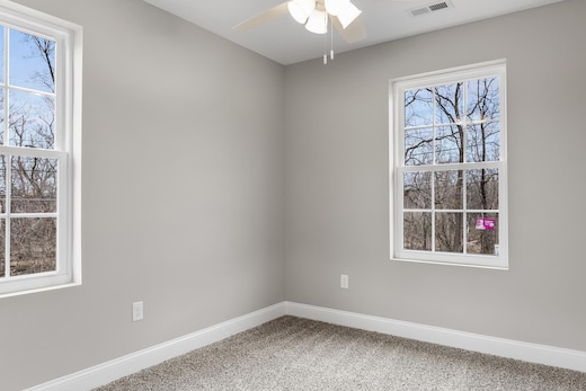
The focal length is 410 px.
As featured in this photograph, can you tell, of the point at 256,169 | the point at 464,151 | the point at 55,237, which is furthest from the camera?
the point at 256,169

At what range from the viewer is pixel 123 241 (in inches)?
110

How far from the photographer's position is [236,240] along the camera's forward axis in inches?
144

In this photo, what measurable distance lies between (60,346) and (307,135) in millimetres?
2677

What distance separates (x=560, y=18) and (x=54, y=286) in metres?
3.76

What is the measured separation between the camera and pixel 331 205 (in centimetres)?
390

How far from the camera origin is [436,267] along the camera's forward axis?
3.30 meters

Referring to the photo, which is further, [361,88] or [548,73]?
[361,88]

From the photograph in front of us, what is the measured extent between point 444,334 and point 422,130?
5.66ft

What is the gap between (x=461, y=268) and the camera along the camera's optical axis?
317 cm

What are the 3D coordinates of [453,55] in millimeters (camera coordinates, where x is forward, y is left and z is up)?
(3221, -1293, 1123)

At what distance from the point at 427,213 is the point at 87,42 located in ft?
9.23

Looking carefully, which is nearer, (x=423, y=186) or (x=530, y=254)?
(x=530, y=254)

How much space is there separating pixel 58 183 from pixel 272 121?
208cm

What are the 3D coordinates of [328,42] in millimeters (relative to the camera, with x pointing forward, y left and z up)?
(3581, -316, 1349)

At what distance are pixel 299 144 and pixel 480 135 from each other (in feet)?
5.62

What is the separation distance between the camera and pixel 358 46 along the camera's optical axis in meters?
3.68

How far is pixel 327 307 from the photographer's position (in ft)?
12.8

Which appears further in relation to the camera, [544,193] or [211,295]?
[211,295]

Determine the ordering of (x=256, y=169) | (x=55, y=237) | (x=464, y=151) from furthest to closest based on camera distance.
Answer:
(x=256, y=169), (x=464, y=151), (x=55, y=237)

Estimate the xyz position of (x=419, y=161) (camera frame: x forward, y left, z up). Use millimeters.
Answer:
(3510, -1113, 296)

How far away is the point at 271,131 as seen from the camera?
408 centimetres

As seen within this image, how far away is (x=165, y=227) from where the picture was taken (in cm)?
306
